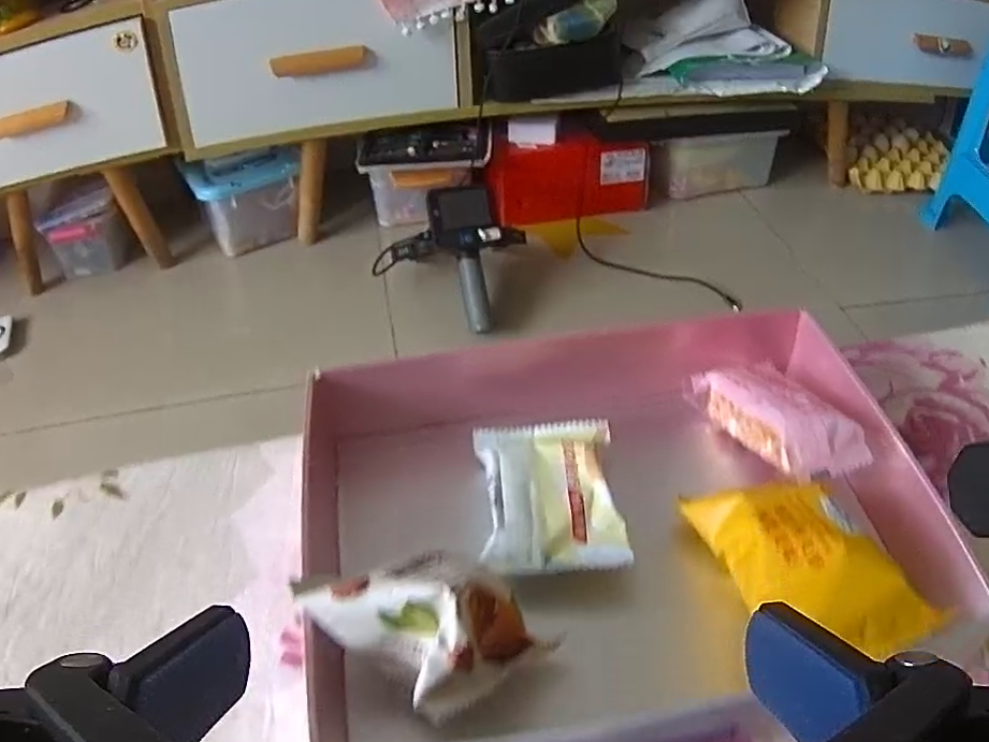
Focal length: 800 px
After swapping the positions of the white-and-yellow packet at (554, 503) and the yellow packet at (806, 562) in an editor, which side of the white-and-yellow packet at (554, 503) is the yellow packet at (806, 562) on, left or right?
left
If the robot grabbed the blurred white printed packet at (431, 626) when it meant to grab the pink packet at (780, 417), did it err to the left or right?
left
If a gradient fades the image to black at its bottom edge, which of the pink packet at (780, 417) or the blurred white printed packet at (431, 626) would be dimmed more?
the blurred white printed packet
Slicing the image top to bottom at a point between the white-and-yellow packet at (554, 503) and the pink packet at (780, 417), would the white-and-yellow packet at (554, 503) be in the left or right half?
left
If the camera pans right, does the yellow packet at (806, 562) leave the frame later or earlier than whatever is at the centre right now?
later
